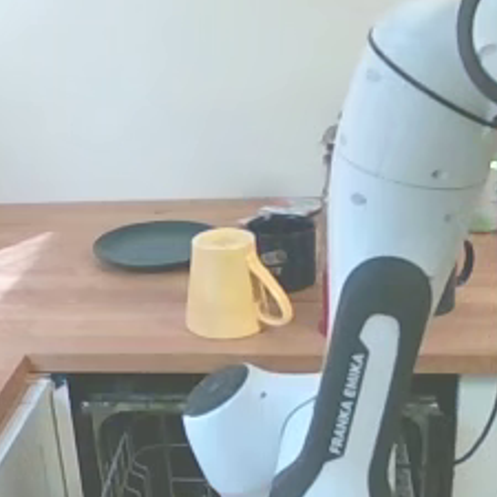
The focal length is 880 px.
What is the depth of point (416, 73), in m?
0.57
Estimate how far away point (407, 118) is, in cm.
58.0
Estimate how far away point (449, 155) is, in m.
0.58
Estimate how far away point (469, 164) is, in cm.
59.0
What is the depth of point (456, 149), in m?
0.58
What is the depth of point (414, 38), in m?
0.57
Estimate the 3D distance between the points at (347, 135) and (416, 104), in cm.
6.4
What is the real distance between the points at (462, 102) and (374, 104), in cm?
5.8
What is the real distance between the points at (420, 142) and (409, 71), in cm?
4.6
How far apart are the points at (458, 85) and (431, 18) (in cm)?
4.6
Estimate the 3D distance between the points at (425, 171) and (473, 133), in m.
0.04
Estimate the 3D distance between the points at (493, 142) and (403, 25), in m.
0.10
